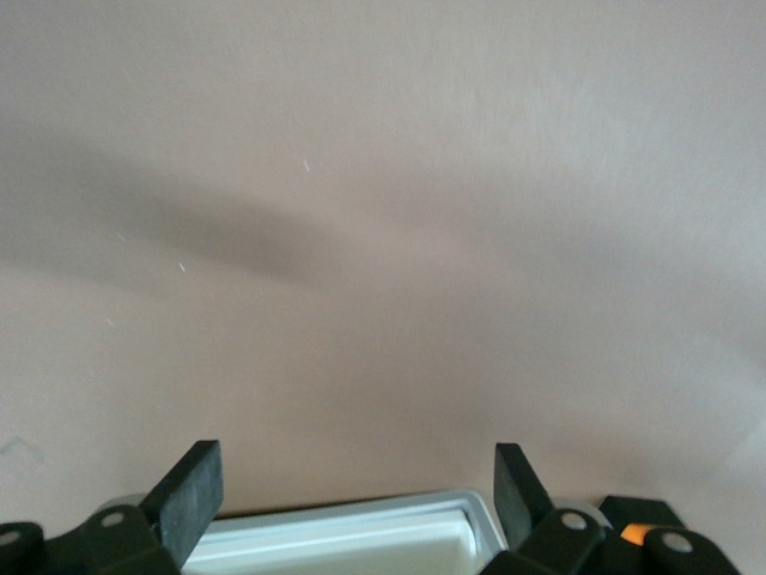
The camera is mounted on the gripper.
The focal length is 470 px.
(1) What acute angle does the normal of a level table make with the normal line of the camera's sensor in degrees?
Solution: 27
